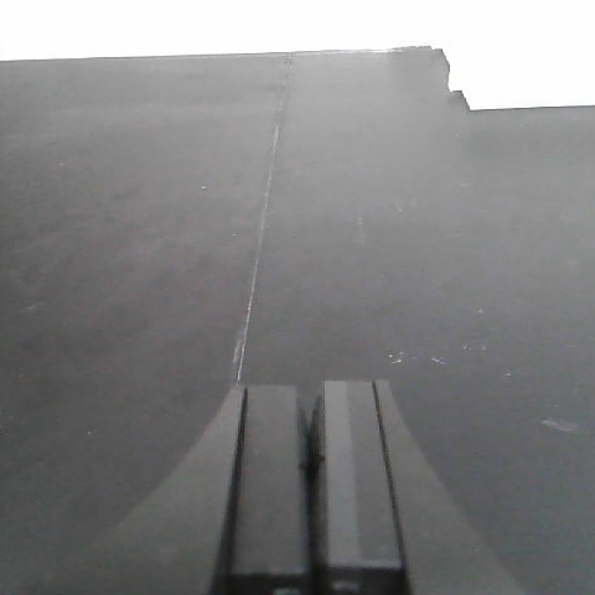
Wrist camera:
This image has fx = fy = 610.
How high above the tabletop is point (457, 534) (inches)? 6.1 in
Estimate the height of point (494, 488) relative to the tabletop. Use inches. 0.0 in
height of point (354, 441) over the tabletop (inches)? 5.9 in
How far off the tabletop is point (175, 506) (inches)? 6.2 in
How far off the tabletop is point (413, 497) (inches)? 6.0 in
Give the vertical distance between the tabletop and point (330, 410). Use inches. 5.8 in
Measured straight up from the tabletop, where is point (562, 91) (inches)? 0.6 in
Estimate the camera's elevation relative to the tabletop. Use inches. 8.9 in
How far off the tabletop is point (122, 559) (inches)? 6.4 in
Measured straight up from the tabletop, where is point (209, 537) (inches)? 6.3 in
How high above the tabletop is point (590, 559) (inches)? 0.0 in
